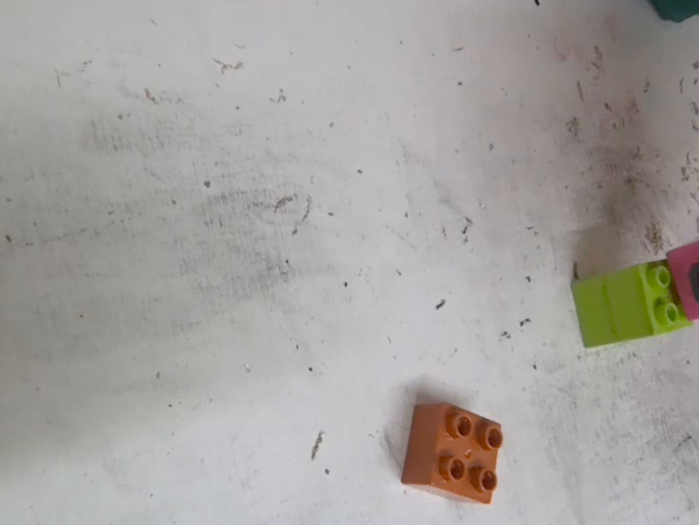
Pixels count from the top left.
Which is nearer to us in this shot, the orange brick at (454, 440) or the lime green brick at (625, 302)? Answer: The orange brick.
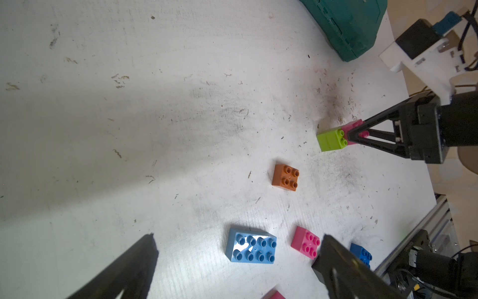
Which is nearer to us in this shot, the lime green brick at (332, 141) or the pink lego brick at (306, 242)? Answer: The pink lego brick.
